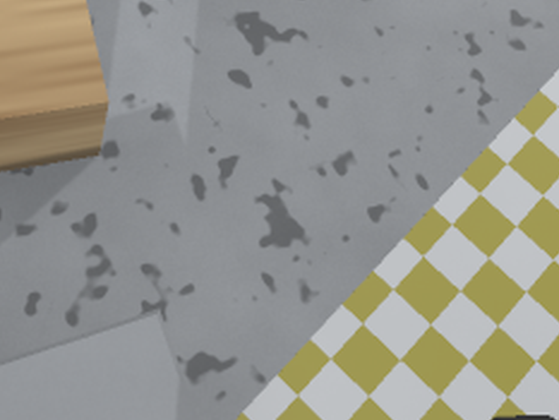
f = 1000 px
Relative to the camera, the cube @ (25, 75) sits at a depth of 231 mm.
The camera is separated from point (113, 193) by 263 mm.
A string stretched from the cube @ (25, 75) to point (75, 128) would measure 20 mm.
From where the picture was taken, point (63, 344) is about 201 mm away.
